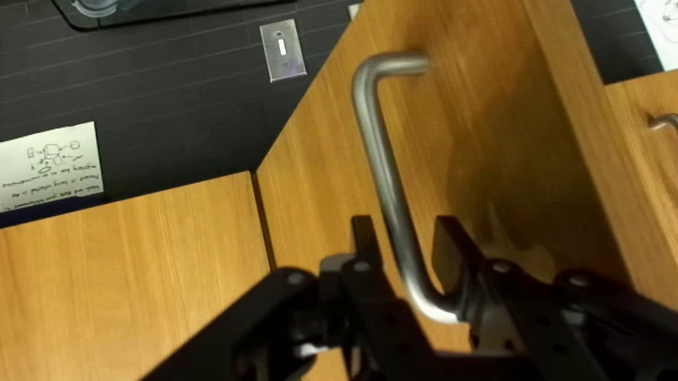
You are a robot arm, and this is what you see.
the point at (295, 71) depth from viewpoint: 78.9 cm
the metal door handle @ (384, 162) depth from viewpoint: 15.6 cm
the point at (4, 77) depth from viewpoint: 76.4 cm
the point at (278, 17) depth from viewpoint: 81.2 cm
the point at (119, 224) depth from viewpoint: 40.7 cm
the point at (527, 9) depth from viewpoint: 12.7 cm
